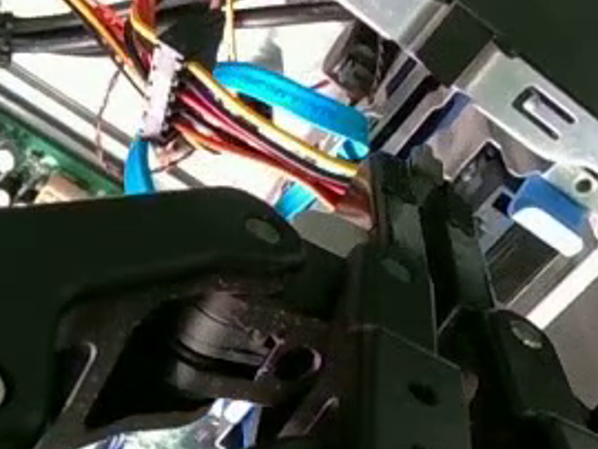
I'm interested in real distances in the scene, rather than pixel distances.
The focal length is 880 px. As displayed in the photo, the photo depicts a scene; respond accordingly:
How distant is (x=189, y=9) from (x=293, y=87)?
59 millimetres

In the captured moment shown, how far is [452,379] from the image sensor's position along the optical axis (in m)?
0.097

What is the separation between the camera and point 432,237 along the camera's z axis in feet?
0.491

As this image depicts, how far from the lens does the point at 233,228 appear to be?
11.1 centimetres

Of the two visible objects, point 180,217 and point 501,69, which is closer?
point 180,217

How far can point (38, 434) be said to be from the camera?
71 mm

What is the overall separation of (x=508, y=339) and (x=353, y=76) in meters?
0.185

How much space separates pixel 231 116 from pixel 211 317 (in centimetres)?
6.5

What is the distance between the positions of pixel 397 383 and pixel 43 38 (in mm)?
224

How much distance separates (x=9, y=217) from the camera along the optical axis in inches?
3.64

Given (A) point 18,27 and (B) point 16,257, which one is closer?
(B) point 16,257

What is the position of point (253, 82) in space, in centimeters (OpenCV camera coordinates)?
(-1.1, -3.4, 21.4)

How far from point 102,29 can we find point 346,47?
0.271 feet

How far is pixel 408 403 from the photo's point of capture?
8.9 centimetres

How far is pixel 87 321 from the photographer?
0.297 feet

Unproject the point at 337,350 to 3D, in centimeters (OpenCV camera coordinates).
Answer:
(0.5, 1.5, 10.3)

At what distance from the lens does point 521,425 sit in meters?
0.104

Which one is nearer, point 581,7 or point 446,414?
point 446,414

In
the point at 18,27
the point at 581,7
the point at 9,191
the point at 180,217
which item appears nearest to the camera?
the point at 180,217

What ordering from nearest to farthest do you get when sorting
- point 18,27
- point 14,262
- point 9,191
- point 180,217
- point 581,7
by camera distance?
point 14,262 < point 180,217 < point 581,7 < point 18,27 < point 9,191

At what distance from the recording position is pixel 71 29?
0.927 ft

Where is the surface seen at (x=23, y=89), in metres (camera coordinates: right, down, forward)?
(-0.103, -0.050, 0.340)

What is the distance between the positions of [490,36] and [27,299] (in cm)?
10.4
